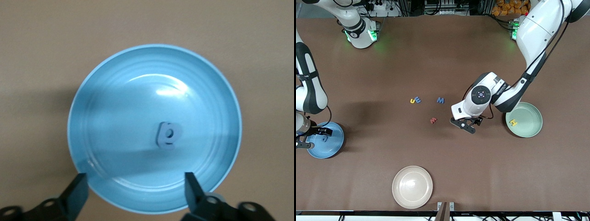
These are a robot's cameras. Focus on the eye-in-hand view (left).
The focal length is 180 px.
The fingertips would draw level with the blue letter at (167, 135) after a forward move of 5.9 cm.
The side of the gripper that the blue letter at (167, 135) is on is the right.
